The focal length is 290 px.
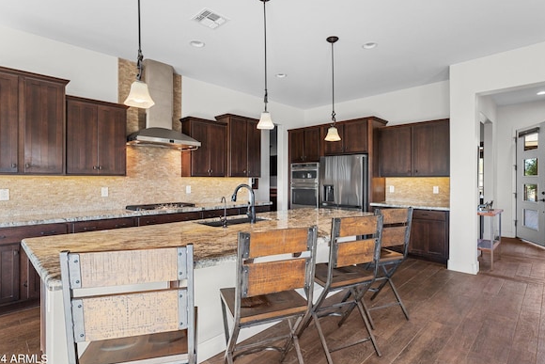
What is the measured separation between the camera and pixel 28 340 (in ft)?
7.94

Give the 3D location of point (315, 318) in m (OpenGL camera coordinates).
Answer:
(0.29, -0.90, -1.96)

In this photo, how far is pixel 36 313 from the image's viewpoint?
9.47ft

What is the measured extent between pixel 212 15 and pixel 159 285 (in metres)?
2.57

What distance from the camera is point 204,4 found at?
109 inches

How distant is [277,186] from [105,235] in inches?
183

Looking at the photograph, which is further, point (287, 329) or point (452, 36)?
point (452, 36)

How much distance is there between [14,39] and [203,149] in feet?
8.04

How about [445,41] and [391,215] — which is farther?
[445,41]

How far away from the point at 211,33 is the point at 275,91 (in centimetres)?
229

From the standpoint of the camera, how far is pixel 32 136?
3131 millimetres

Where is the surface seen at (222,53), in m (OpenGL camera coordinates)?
(-0.66, 1.69, -3.86)

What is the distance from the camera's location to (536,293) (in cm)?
320

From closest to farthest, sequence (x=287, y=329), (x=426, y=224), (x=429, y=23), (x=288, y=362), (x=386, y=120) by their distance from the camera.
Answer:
(x=288, y=362)
(x=287, y=329)
(x=429, y=23)
(x=426, y=224)
(x=386, y=120)

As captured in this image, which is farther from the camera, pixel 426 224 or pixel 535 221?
pixel 535 221

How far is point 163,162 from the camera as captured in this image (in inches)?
179

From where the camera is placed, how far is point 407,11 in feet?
9.20

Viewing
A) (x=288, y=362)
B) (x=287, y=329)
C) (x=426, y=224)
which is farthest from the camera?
(x=426, y=224)

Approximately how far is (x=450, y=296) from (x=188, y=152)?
3900 millimetres

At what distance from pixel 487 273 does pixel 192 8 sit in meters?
4.80

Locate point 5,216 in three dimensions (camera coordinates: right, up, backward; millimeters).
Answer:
(-2819, -364, -3206)

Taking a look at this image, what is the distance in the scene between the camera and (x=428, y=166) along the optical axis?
4.72 meters

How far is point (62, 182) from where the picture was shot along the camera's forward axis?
3.65m
